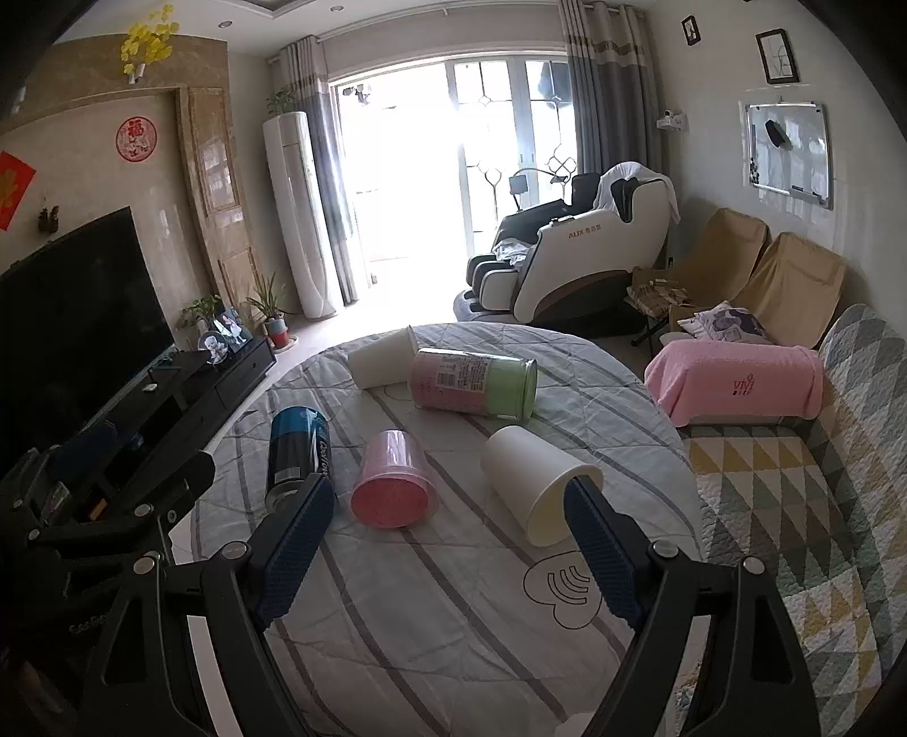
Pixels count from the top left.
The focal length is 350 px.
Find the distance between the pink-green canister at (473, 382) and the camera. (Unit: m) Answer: 0.353
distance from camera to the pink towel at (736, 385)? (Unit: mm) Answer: 661
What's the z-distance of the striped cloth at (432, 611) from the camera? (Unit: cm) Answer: 20.9
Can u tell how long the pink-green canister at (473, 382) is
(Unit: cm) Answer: 13.4
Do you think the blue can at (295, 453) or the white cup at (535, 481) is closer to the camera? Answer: white cup
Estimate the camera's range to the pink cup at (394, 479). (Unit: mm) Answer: 250
